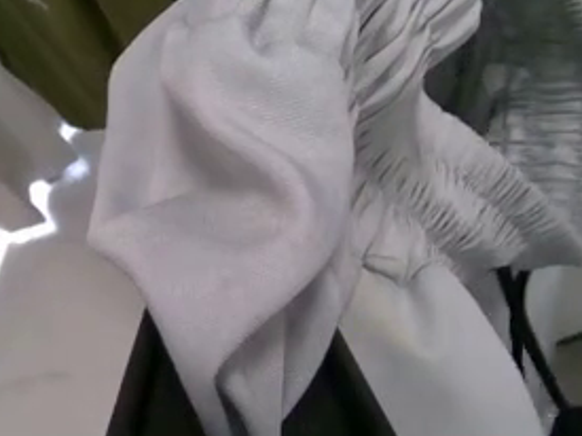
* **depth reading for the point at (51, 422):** 124 cm
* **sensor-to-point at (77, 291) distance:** 139 cm
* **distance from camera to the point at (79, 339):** 133 cm
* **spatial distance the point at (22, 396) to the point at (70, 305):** 21 cm
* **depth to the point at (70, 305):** 138 cm
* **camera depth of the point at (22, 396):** 129 cm
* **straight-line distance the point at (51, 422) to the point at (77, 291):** 28 cm
